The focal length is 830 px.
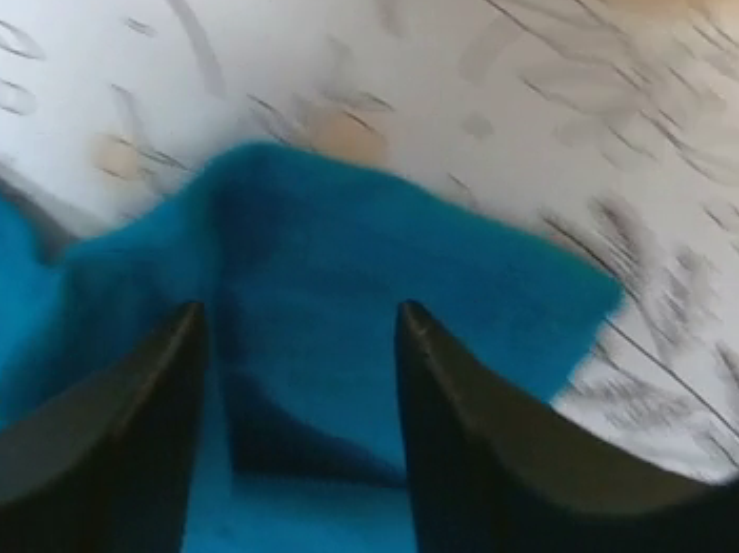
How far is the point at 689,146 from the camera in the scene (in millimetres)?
145

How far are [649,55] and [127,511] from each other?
10.7 centimetres

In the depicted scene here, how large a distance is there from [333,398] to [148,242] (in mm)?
50

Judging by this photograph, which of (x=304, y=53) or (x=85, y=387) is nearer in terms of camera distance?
(x=85, y=387)

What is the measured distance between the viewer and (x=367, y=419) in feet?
0.57

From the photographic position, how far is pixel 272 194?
150 mm

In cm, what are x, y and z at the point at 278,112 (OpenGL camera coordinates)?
(-1.6, 2.9, -14.5)

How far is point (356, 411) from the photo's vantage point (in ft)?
0.57

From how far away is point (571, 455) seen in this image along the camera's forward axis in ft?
0.27

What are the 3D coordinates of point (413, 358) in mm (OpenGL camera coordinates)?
(6, -12, -127)

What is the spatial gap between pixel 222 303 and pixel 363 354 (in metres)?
0.03

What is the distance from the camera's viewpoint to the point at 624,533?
1.83 inches

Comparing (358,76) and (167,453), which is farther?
(358,76)

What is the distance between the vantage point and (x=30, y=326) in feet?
0.53

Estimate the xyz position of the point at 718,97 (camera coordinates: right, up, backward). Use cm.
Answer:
(5.8, 3.0, -14.1)

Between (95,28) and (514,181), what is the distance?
7.9 centimetres

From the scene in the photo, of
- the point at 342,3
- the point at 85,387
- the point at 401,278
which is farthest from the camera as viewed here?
the point at 401,278

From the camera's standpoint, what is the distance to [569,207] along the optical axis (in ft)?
0.50

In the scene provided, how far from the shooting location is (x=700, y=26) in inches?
5.30

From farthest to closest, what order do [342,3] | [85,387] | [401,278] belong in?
[401,278]
[342,3]
[85,387]

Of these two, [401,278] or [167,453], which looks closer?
[167,453]

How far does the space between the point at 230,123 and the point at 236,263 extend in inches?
1.07
